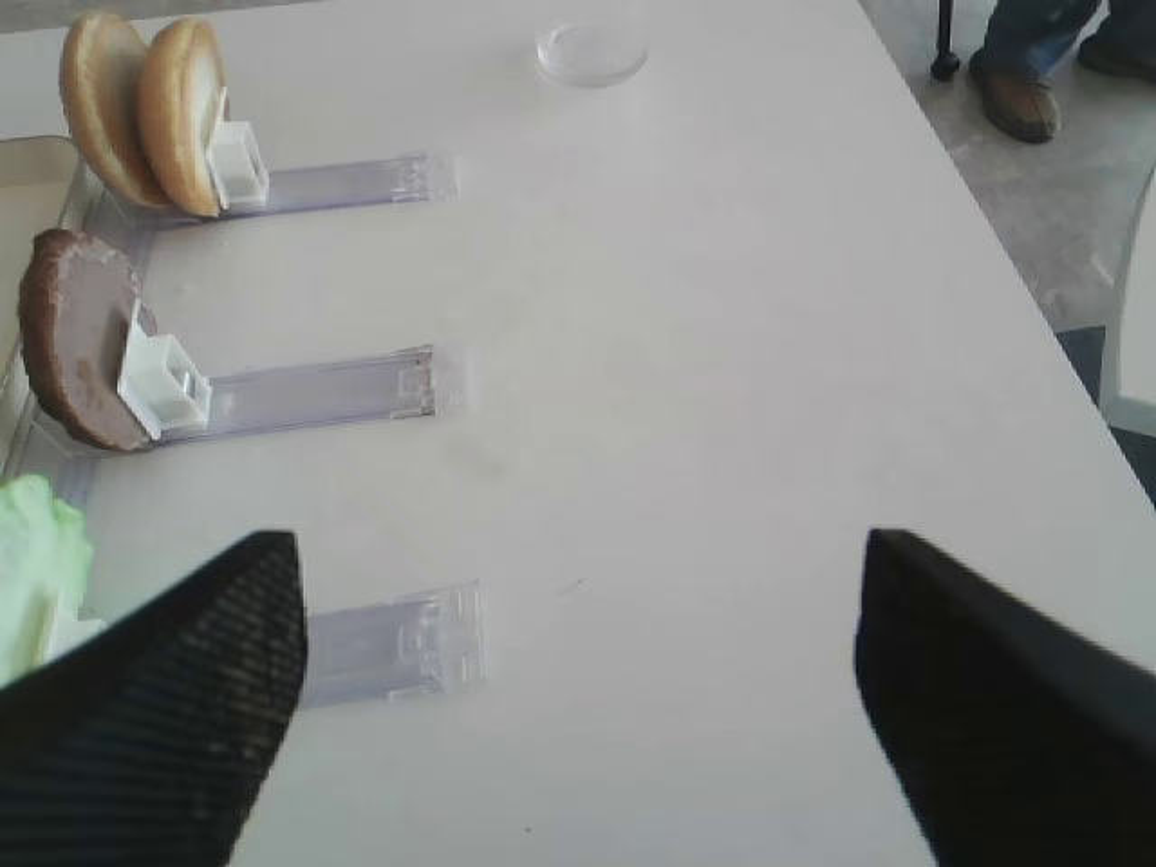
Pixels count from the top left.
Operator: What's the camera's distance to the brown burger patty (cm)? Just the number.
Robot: 33.6
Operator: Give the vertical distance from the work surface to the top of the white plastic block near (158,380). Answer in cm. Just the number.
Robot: 4.3
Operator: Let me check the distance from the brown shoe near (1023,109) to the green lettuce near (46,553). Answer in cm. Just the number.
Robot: 193.0
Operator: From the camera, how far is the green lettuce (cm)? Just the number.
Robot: 29.0
